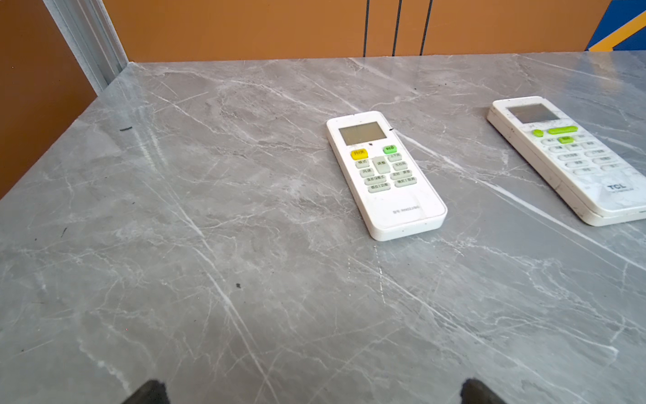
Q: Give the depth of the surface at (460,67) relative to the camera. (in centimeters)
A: around 38.9 cm
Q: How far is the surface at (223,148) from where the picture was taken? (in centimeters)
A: around 29.2 cm
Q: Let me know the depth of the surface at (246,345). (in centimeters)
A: around 16.8 cm
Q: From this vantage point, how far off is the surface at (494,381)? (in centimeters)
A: around 15.3 cm
